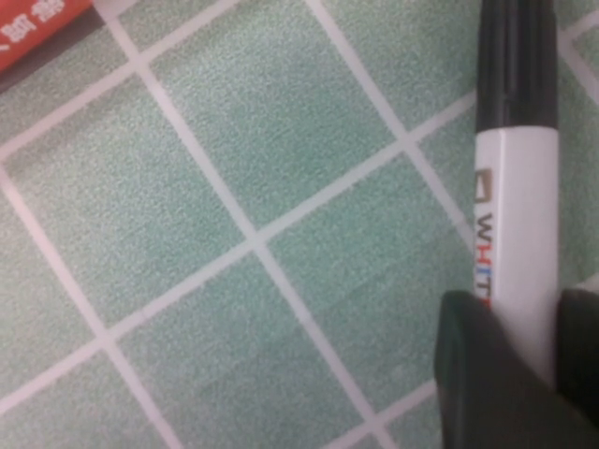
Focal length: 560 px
[request] How far are the pen near <516, 225> and the spot at pixel <486, 185> from each other?
[reply] 10 mm
[request] So how far away from us is the pen near <516, 225> in this picture?
[reply] 110 mm
[request] Tell me the distance from the camera to the spot at pixel <169, 313>.
[reply] 128 mm
[request] Can you tell how far the spot at pixel <486, 185> is from the camera?
[reply] 114 mm
[request] I need the actual distance from the spot at pixel <290, 299> to the spot at pixel <256, 270>, not the on-screen one.
[reply] 10 mm
[request] Estimate, in the real 3D scene, the distance from the spot at pixel <567, 34> to the spot at pixel <284, 98>.
[reply] 64 mm
